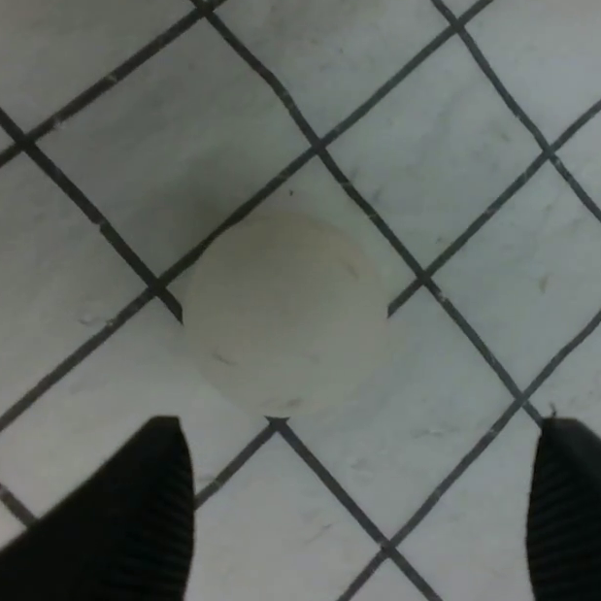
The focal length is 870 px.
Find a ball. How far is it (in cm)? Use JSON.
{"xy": [285, 303], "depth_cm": 15.5}
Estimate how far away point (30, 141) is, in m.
0.176
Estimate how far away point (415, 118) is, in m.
0.207
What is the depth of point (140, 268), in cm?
18.1
